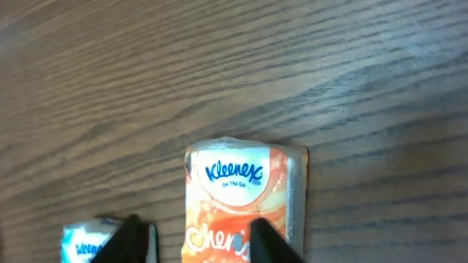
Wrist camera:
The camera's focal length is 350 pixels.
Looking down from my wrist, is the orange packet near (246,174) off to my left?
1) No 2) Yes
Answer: 1
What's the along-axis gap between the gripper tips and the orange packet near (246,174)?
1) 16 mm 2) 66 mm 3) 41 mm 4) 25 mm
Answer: 3
